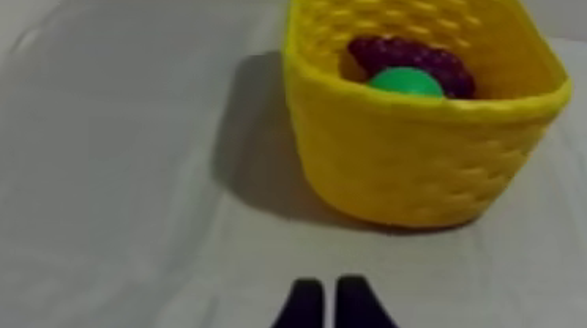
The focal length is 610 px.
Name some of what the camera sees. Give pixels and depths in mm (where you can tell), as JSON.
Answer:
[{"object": "basket", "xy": [409, 160], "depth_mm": 345}, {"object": "pear", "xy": [406, 82]}]

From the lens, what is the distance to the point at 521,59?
434 mm

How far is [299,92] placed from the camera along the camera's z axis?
354 millimetres

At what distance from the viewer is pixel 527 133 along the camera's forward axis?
338 millimetres

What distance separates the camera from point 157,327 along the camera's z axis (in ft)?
1.090

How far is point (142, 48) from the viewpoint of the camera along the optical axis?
593 millimetres

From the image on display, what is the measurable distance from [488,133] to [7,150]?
14.50 inches

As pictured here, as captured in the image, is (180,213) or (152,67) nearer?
(180,213)

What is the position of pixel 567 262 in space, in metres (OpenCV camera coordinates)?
(0.178, 0.065, 0.367)

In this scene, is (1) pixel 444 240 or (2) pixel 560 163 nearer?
(1) pixel 444 240

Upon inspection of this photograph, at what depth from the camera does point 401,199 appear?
369 millimetres

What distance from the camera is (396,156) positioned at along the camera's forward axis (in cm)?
34.5

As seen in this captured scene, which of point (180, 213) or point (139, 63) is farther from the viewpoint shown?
point (139, 63)

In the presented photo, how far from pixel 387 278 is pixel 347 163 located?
0.075 meters

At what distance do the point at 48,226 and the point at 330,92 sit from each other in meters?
0.215

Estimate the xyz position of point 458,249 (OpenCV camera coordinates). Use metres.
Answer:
(0.105, 0.055, 0.380)

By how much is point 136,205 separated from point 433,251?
202mm

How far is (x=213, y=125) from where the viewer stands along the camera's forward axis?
0.486 meters
